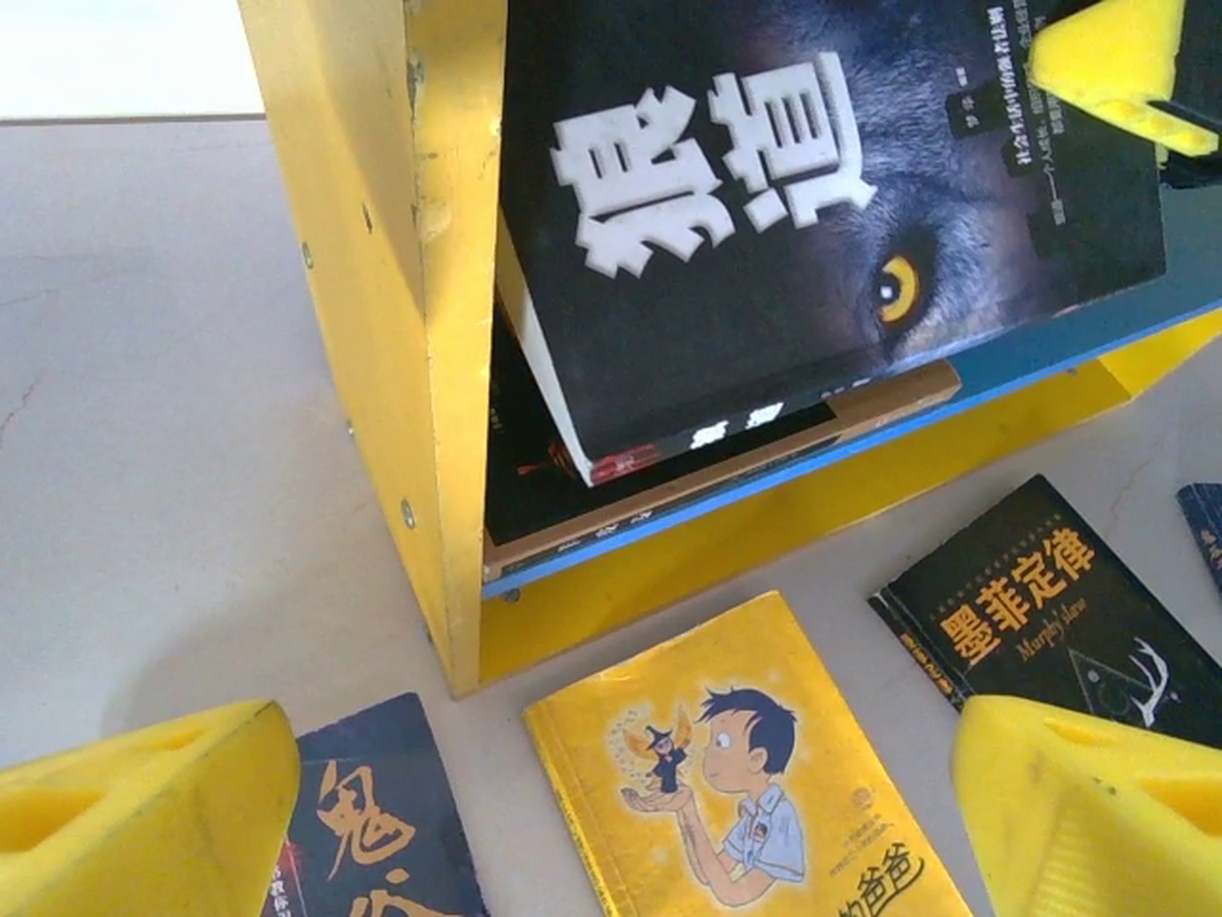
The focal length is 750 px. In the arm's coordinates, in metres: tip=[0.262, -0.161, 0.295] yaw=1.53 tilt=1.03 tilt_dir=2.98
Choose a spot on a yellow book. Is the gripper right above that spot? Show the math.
Yellow book: at (722, 784)
Going straight down, the gripper lands at: (507, 882)
Offset right in the picture ≈ 0.095 m
Offset up in the picture ≈ 0.040 m
Picture right, in the arm's axes = (cos(yaw), sin(yaw)) = (cos(1.53), sin(1.53)) = (0.041, 0.999)
Picture up, in the arm's axes = (-sin(yaw), cos(yaw)) = (-0.999, 0.041)
Move = offset right × picture right + offset up × picture up = 0.095 × (0.041, 0.999) + 0.040 × (-0.999, 0.041) = (-0.036, 0.097) m
New position = tip + move = (0.262, -0.161) + (-0.036, 0.097) = (0.226, -0.064) m
Distance to move = √((-0.036)² + 0.097²) = 0.103 m
Lined up (within 0.02 m)? 0.103 ≥ 0.02, so no
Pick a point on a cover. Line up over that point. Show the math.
Cover: at (1024, 606)
Going straight down, the gripper lands at: (507, 882)
Offset right in the picture ≈ 0.278 m
Offset up in the picture ≈ 0.134 m
Picture right, in the arm's axes = (cos(yaw), sin(yaw)) = (cos(1.53), sin(1.53)) = (0.041, 0.999)
Picture up, in the arm's axes = (-sin(yaw), cos(yaw)) = (-0.999, 0.041)
Move = offset right × picture right + offset up × picture up = 0.278 × (0.041, 0.999) + 0.134 × (-0.999, 0.041) = (-0.122, 0.283) m
New position = tip + move = (0.262, -0.161) + (-0.122, 0.283) = (0.140, 0.122) m
Distance to move = √((-0.122)² + 0.283²) = 0.308 m
Lined up before moving (within 0.02 m)? 0.308 ≥ 0.02, so no
